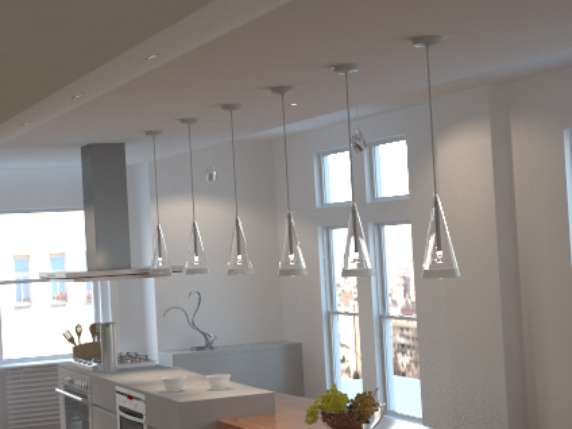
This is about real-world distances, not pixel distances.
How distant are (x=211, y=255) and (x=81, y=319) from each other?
4.69 ft

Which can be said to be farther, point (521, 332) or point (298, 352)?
point (298, 352)

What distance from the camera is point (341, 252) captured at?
10874mm

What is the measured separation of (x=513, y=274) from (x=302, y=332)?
11.5 feet

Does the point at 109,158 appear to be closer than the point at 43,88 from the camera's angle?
No

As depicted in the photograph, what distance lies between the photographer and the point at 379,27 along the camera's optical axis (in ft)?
15.3

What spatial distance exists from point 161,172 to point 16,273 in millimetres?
1713

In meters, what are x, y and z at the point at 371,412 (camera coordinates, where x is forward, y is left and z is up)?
(6.06, -0.43, -0.99)

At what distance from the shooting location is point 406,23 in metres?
4.61

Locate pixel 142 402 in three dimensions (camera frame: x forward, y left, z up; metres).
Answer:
(7.44, 0.90, -1.18)

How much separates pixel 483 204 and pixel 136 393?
2.73 m

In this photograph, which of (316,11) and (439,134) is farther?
(439,134)

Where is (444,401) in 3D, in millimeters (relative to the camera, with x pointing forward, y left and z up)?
(9181, -1199, -1420)

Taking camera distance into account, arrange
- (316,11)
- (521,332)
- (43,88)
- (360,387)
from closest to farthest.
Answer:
1. (43,88)
2. (316,11)
3. (521,332)
4. (360,387)

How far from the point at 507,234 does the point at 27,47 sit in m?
5.64

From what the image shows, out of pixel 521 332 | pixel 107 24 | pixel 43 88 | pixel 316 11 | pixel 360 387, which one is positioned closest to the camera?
pixel 107 24

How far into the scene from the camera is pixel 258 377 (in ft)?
36.9

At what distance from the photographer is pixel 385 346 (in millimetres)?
10125

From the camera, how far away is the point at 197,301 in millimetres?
11477

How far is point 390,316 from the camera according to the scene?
32.8 feet

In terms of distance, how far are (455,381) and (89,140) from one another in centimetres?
319

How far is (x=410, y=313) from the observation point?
9806 millimetres

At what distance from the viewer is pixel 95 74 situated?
3.87 metres
